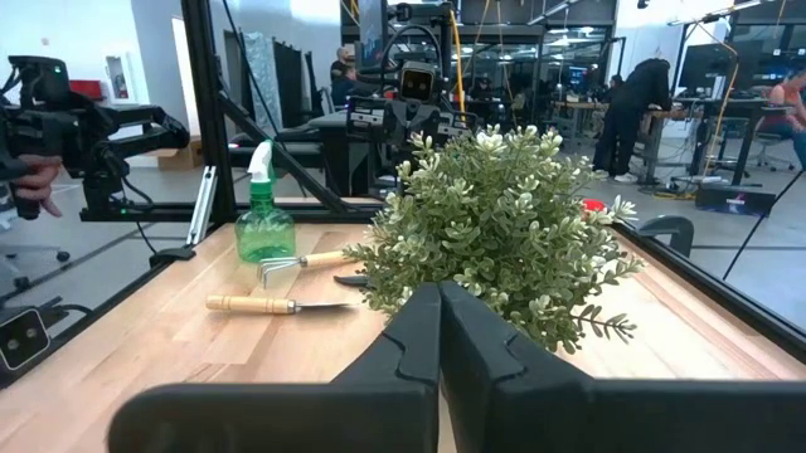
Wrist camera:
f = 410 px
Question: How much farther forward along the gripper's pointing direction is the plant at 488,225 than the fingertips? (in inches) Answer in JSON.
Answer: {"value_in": 5.2}

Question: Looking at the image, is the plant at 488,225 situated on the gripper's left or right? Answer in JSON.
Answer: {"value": "right"}

